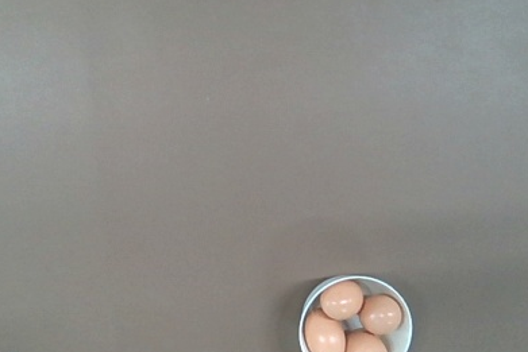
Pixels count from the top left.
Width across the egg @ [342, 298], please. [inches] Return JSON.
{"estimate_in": 1.8}

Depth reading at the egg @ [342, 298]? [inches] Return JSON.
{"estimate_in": 21.0}

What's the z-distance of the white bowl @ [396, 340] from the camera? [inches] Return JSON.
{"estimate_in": 21.5}

